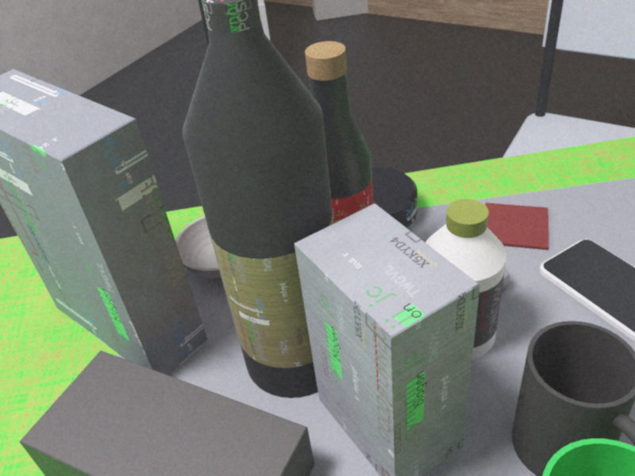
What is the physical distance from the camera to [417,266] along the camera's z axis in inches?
14.29

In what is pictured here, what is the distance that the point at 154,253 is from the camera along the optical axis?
18.49 inches

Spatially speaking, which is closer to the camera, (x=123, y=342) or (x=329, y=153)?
(x=329, y=153)

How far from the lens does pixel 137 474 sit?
0.410m

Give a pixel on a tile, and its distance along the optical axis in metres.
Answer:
[519,225], 0.632 metres

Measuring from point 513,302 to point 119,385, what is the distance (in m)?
0.343

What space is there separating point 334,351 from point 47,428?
216mm

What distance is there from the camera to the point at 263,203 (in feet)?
1.230

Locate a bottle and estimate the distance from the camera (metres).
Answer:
[259, 189], 0.368 metres

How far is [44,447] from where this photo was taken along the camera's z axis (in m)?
0.433

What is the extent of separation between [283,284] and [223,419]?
0.349 feet

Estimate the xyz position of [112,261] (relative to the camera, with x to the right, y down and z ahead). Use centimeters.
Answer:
(-14.6, 1.7, 44.0)

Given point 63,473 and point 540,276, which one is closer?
point 63,473

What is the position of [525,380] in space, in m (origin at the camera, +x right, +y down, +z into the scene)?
(0.136, 0.094, 0.407)

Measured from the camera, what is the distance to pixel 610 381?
1.394 ft

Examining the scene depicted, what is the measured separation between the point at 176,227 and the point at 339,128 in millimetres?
281

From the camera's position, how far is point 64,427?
0.444 m

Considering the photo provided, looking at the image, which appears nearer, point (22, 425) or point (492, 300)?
point (492, 300)

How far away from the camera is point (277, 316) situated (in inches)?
17.36

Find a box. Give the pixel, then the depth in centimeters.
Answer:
(389,339), 32.8 centimeters
